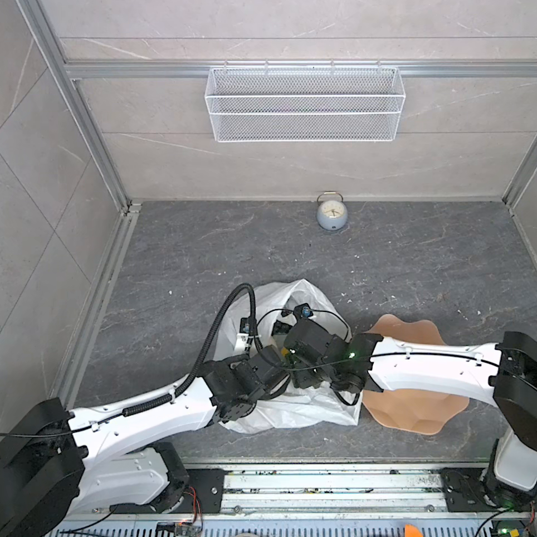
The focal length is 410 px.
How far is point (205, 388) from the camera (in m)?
0.569
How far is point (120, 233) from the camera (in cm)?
120.2
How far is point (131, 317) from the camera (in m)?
0.985
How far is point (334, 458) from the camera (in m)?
0.797
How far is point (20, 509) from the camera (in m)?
0.405
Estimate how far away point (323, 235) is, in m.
1.148
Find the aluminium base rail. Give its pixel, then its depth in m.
(263, 507), 0.745 m
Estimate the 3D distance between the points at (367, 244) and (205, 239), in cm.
45.4
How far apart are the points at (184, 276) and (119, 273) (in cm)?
17.4
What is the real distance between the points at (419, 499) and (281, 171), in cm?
84.3
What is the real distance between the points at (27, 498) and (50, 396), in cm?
58.9
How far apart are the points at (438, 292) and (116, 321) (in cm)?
80.0
